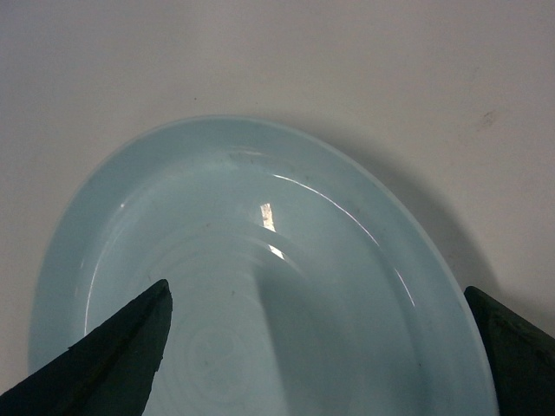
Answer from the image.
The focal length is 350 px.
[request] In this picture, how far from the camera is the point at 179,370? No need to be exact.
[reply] 14 cm
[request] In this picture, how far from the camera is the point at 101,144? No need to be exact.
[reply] 17 cm
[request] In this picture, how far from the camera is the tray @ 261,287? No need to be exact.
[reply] 13 cm
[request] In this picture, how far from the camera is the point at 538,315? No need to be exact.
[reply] 10 cm
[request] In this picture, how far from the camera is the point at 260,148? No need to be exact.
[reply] 12 cm
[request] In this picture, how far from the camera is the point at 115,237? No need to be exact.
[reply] 16 cm
